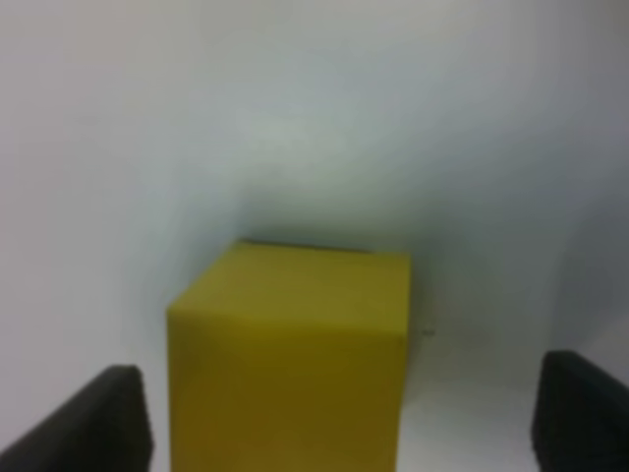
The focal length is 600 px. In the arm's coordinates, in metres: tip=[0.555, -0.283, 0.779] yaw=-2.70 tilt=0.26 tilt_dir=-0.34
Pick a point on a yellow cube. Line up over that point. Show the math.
Yellow cube: pixel (296, 355)
Spot straight below the gripper: (328, 385)
Gap right in the image: about -0.002 m
Gap up in the image: about 0.017 m
Image right, in the arm's axes = (cos(yaw), sin(yaw)) = (cos(-2.70), sin(-2.70)) = (-0.904, -0.427)
Image up, in the arm's axes = (-sin(yaw), cos(yaw)) = (0.427, -0.904)
Move = gap right * image right + gap up * image up = -0.002 * (-0.904, -0.427) + 0.017 * (0.427, -0.904) = (0.009, -0.015) m
Target = tip + move = (0.555, -0.283) + (0.009, -0.015) = (0.564, -0.298) m
Distance to move = sqrt(0.009^2 + (-0.015)^2) = 0.017 m
Lined up before the move (within 0.02 m)? 0.017 < 0.02, so yes
